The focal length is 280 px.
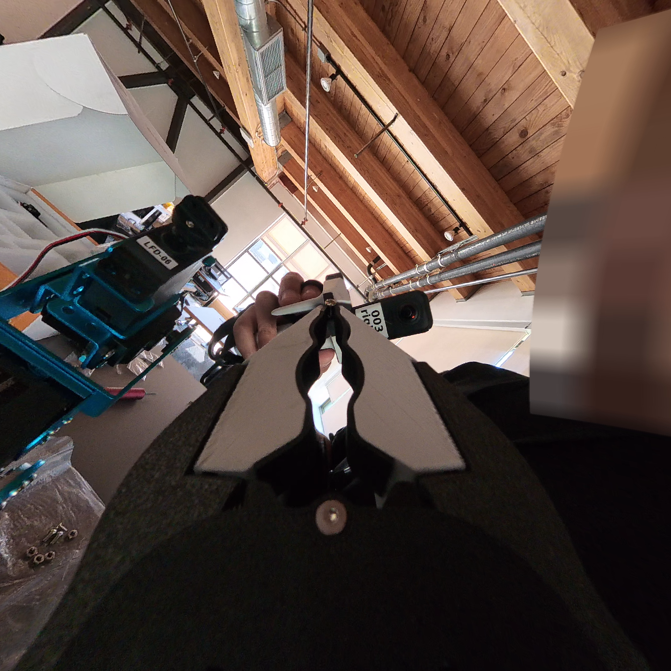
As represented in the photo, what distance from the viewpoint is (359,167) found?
3523 mm

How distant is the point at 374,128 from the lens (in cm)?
319.6

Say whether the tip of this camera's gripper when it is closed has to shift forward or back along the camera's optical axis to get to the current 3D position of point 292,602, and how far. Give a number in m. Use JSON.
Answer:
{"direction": "back", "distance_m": 0.111}

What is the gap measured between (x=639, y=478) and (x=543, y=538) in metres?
0.246

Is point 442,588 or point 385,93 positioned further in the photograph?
point 385,93

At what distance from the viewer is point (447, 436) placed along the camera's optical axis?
7.1 cm

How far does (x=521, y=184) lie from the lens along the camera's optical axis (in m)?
2.344

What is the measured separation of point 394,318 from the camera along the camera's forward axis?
29.7 centimetres

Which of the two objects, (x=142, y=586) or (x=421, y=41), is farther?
(x=421, y=41)

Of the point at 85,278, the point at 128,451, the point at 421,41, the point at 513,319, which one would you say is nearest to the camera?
the point at 85,278

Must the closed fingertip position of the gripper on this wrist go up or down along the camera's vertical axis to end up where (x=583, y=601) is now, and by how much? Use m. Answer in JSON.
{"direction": "down", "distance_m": 0.057}

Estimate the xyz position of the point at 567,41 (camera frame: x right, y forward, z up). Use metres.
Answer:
(1.080, 1.311, 1.370)

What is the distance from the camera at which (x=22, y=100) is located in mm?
303

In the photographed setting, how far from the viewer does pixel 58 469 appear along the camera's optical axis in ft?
0.979

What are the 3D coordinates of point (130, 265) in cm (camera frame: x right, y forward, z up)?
(-7.6, 10.5, 2.6)

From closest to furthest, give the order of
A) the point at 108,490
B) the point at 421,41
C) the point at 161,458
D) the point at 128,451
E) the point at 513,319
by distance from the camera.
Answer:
the point at 161,458 → the point at 108,490 → the point at 128,451 → the point at 421,41 → the point at 513,319

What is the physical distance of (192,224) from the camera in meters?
0.118

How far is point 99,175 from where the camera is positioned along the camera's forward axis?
0.590 metres

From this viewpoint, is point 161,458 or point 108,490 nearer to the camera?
point 161,458

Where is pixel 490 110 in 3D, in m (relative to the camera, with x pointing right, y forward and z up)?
(1.165, 2.116, 1.691)

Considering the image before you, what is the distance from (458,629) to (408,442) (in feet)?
0.109

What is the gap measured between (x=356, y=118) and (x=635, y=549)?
4127mm

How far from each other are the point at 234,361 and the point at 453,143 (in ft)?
9.656

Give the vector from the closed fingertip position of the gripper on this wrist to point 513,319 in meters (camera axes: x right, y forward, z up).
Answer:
(1.682, 2.502, 0.132)

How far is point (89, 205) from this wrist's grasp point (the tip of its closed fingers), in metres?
0.745

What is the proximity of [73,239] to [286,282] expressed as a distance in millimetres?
137

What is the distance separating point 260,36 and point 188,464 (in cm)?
375.4
